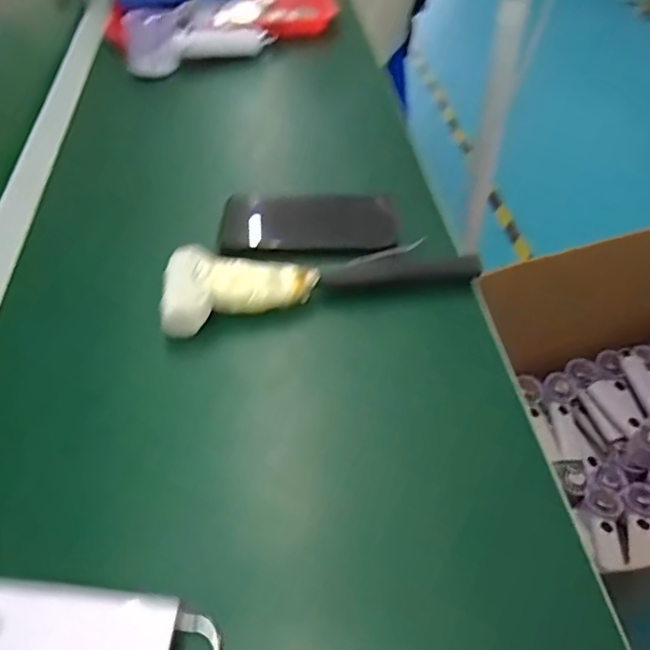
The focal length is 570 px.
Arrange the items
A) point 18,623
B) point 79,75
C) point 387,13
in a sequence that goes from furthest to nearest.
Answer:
point 387,13, point 79,75, point 18,623

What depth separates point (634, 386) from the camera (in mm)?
1152

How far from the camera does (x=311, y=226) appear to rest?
0.51m

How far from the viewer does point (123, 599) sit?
0.29m

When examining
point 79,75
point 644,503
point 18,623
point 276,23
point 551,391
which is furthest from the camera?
point 551,391

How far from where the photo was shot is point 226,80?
0.79m

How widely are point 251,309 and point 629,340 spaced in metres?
0.98

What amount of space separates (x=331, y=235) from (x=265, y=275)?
0.09 m

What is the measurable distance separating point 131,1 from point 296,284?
2.358 ft

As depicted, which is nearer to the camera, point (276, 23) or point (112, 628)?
point (112, 628)

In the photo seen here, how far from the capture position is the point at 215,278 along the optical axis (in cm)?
43.7

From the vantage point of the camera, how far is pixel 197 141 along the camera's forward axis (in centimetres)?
77.0

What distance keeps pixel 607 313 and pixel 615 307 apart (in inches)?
0.77

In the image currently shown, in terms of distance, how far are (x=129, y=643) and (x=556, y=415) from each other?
3.325ft

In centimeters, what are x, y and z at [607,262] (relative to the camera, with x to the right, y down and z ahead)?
(45.9, -10.1, 91.9)

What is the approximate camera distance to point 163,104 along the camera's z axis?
764mm

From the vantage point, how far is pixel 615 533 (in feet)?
3.22

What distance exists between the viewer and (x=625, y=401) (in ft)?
3.74

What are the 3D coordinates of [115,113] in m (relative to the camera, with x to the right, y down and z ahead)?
(-0.269, -0.272, 0.728)

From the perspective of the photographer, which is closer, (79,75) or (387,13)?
(79,75)

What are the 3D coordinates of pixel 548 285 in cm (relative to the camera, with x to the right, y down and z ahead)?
(37.1, -6.5, 93.8)

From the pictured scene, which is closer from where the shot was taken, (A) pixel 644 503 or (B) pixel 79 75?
(B) pixel 79 75

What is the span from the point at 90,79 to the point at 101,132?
6.8cm
